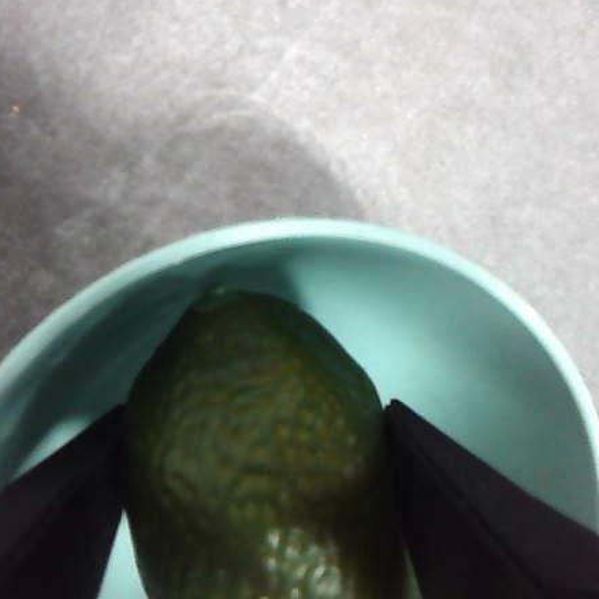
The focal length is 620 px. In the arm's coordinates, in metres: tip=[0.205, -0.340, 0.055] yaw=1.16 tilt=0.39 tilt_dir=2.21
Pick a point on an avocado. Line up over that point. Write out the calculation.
Avocado: pixel (257, 454)
Spot straight below the gripper: (264, 420)
Error right in the picture ≈ -0.007 m
Error up in the picture ≈ 0.004 m
Picture right, in the arm's axes = (cos(yaw), sin(yaw)) = (cos(1.16), sin(1.16)) = (0.399, 0.917)
Picture up, in the arm's axes = (-sin(yaw), cos(yaw)) = (-0.917, 0.399)
Move = error right × picture right + error up × picture up = -0.007 × (0.399, 0.917) + 0.004 × (-0.917, 0.399) = (-0.006, -0.005) m
Target = tip + move = (0.205, -0.340) + (-0.006, -0.005) = (0.199, -0.345) m
Distance to move = √((-0.006)² + (-0.005)²) = 0.008 m
Lined up to begin with (within 0.02 m)? 0.008 < 0.02, so yes
